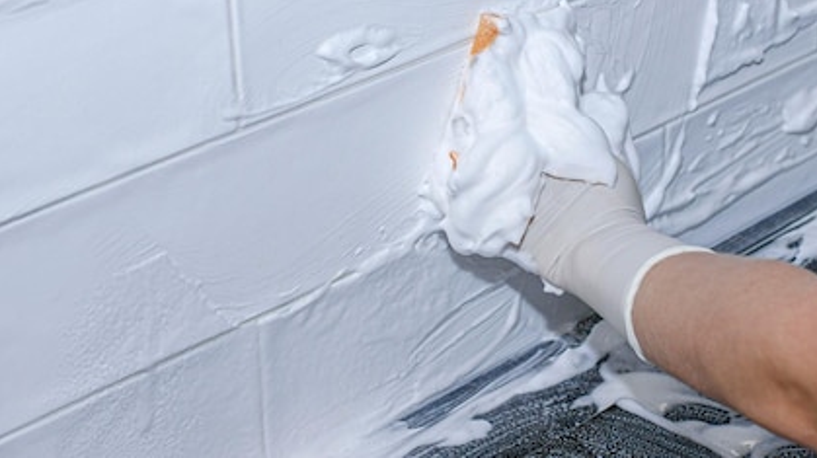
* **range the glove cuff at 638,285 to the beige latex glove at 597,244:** 8 centimetres
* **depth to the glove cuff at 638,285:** 164 centimetres
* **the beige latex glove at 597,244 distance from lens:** 172 centimetres
